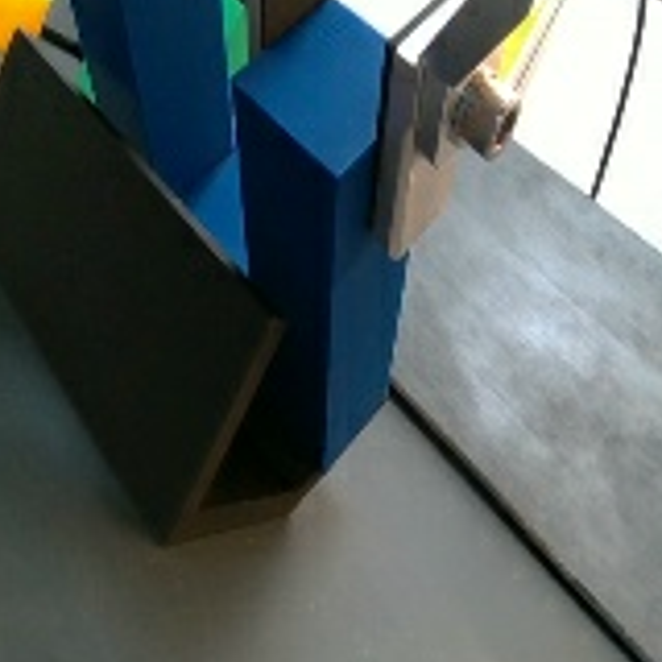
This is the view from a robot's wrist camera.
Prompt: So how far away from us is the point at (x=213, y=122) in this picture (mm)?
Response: ~193 millimeters

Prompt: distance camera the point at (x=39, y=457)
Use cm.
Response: ~14.4 centimeters

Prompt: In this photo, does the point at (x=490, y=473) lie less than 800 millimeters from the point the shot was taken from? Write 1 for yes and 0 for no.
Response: 1

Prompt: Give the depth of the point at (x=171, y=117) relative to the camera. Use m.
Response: ~0.179 meters

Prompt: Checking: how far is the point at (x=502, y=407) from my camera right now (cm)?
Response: ~37.1 centimeters

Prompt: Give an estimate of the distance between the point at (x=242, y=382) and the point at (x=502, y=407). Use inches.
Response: ~10.1 inches

